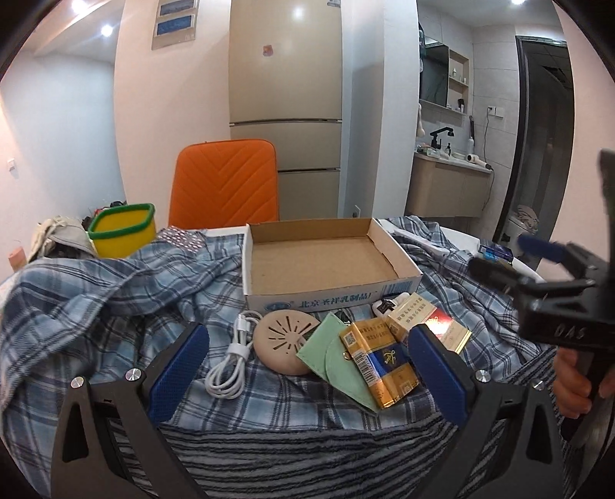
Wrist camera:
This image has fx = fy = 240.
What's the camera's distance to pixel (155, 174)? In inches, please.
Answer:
52.5 inches.
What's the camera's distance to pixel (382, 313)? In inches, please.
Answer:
10.7 inches.
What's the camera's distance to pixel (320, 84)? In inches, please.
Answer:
33.6 inches.
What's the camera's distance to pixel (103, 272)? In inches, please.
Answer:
7.8 inches.
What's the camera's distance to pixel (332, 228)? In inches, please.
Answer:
17.3 inches.
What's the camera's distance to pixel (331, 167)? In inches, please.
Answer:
42.7 inches.
